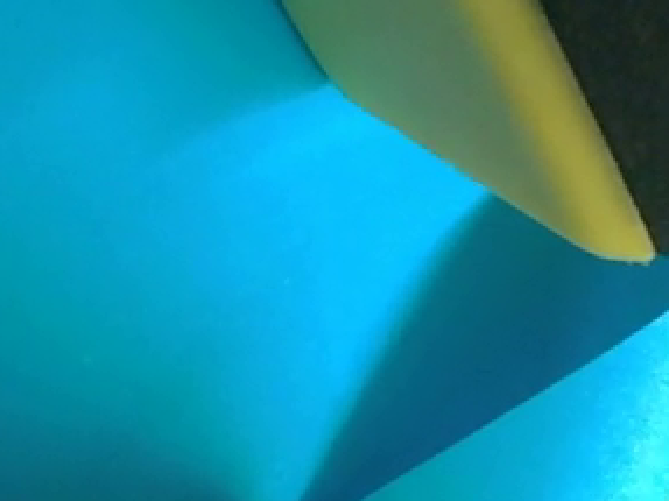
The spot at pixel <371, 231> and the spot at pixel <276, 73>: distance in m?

~0.02 m

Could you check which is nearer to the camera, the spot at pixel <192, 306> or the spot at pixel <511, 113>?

the spot at pixel <511, 113>

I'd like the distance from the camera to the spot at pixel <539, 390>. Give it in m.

~0.11 m

